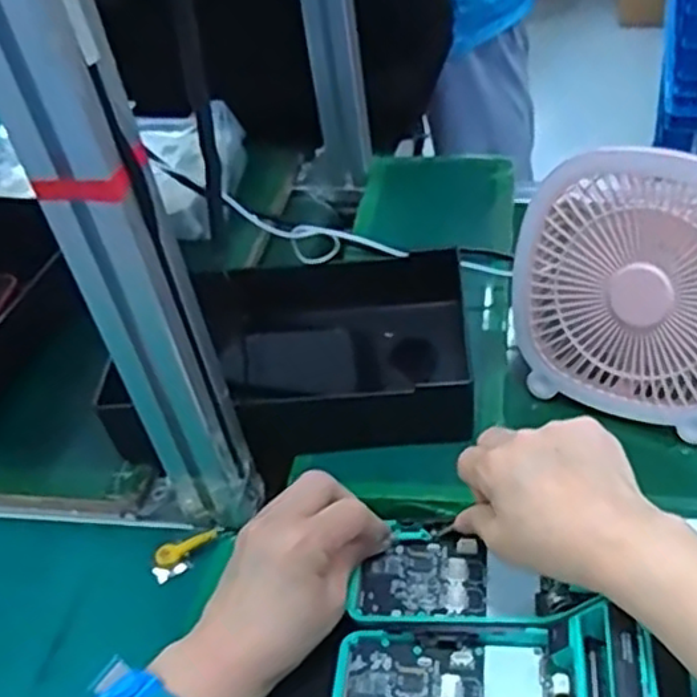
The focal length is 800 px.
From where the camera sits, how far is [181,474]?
531 mm

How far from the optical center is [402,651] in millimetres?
442

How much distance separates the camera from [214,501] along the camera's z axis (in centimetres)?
52.9

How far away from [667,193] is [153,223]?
0.319 meters

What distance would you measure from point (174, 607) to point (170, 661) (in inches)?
4.08

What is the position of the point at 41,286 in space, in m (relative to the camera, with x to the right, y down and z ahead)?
(-0.236, -0.042, 0.690)

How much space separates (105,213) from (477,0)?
883 millimetres

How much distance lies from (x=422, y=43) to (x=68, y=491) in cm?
61.9

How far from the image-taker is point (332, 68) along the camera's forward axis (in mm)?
833

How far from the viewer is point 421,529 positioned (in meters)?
0.499

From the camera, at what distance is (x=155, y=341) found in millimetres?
461

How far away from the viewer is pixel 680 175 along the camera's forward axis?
1.696 ft

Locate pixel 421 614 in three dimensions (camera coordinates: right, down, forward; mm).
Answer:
(44, 159, 460)

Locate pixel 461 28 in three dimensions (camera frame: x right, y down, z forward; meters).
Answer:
(0.164, -0.427, 1.172)

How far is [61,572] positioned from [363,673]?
229mm

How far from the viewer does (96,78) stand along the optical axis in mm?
384

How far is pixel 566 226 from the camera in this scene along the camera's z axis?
57.0 centimetres
